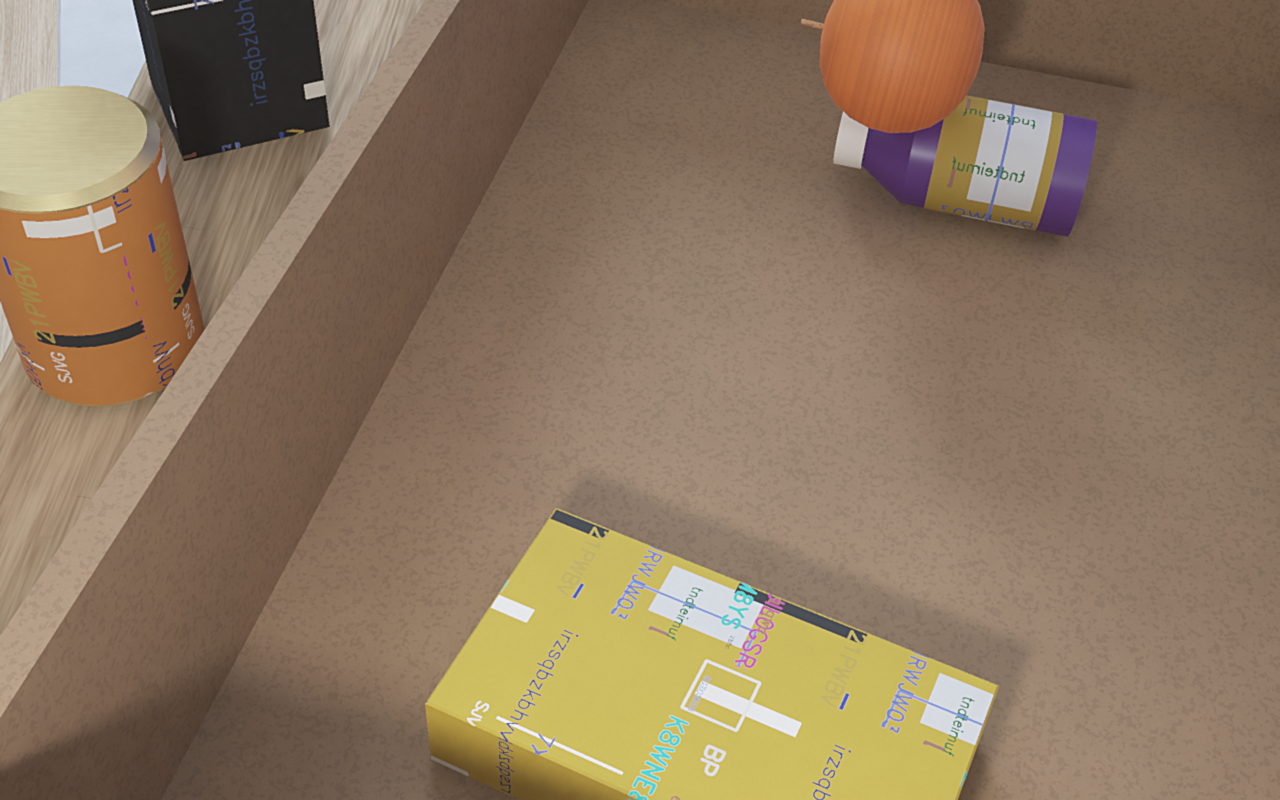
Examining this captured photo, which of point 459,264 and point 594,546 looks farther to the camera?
point 459,264

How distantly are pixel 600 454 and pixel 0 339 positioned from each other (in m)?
1.527

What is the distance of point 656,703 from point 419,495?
149 millimetres

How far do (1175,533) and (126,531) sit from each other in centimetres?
39.1

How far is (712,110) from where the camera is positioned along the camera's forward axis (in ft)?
2.557

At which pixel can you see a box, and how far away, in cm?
(690, 689), 50.4 cm

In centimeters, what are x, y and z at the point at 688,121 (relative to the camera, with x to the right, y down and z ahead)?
(2.4, -13.9, 77.2)

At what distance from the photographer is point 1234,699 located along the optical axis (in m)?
0.554

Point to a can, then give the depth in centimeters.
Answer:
(92,247), 56.8 centimeters

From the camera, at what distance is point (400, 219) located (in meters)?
0.616

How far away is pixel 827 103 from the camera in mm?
788

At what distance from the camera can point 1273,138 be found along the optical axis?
0.783m

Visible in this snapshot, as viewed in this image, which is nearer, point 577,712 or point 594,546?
point 577,712

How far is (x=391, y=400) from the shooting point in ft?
2.084

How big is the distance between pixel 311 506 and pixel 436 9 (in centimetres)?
20.5

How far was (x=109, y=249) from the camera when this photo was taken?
0.572 metres

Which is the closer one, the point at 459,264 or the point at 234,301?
the point at 234,301

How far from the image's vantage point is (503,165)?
0.742m

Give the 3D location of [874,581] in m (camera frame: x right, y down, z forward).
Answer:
(0.088, 0.068, 0.583)
